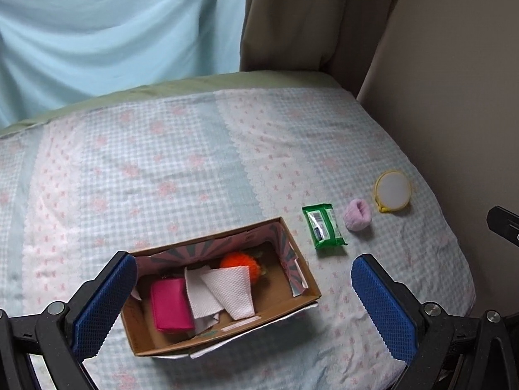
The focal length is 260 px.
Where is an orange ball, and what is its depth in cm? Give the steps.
Pixel: (237, 258)
Opposite edges: (224, 256), (260, 275)
Size in pixels = sqrt((260 - 224)^2 + (275 - 256)^2) = 41 px
Actual size ≈ 7.6 cm
Distance = focal length * actual size / size in pixels = 260 * 7.6 / 41 = 48.2 cm
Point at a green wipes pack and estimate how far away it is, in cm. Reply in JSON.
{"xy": [319, 217], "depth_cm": 56.9}
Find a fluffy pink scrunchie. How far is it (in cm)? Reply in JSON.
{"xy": [356, 215], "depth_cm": 54.5}
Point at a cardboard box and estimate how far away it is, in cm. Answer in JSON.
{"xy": [287, 290], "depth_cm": 47.8}
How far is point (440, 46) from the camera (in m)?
0.599
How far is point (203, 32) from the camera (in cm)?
93.9
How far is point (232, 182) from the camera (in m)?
0.621
